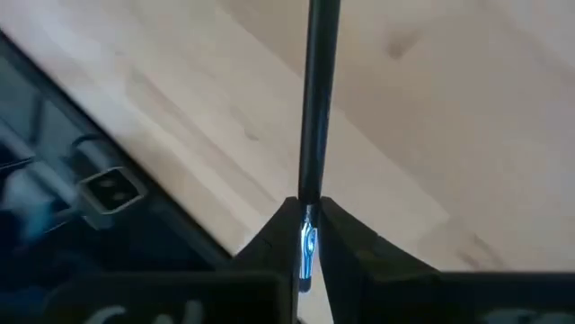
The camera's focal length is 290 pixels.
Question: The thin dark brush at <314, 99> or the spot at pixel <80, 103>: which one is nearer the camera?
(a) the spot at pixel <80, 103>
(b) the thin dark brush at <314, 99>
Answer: b

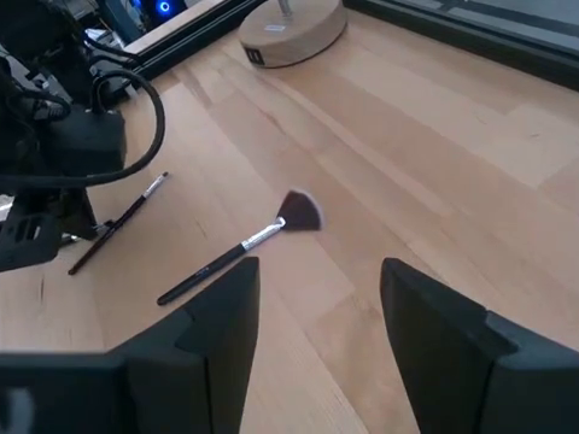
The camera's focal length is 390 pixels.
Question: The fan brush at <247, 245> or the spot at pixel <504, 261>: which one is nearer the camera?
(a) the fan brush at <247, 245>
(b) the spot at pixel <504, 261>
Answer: b

